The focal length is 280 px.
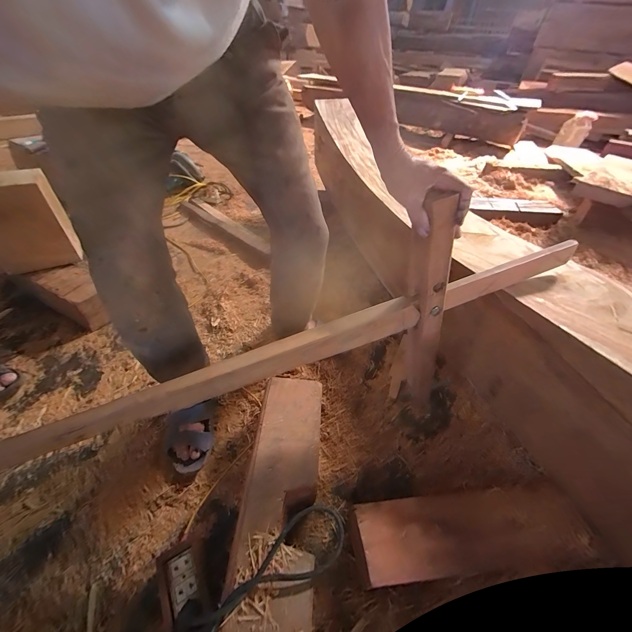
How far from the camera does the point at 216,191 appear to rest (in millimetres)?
1628

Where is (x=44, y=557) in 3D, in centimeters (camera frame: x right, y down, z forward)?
(-50.0, 44.4, 51.1)

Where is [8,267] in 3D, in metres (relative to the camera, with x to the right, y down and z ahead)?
(-0.947, -0.151, 0.855)

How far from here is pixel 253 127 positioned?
0.463 metres

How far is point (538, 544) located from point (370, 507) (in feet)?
1.005

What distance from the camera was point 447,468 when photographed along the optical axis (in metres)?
0.668

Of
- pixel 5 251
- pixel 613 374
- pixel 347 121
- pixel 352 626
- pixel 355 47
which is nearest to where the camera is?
pixel 355 47

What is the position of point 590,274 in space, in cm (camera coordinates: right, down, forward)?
(61.6, -9.2, 62.3)

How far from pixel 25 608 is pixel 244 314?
750 mm

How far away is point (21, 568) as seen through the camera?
0.495m

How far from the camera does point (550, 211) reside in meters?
1.606

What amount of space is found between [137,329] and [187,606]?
466mm

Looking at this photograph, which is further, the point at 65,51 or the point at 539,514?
the point at 539,514

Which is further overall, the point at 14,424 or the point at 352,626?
the point at 14,424

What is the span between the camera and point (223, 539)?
1.828ft

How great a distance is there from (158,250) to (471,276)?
0.621 m

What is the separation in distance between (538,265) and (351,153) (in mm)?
906

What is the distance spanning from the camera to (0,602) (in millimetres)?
468

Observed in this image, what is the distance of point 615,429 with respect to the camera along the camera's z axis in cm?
44.7

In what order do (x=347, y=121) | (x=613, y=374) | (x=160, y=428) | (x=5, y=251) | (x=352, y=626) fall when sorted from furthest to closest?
(x=347, y=121)
(x=5, y=251)
(x=160, y=428)
(x=352, y=626)
(x=613, y=374)

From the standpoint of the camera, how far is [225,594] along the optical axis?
15.83 inches

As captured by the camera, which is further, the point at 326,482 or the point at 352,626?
the point at 326,482

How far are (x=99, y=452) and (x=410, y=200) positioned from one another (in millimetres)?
833
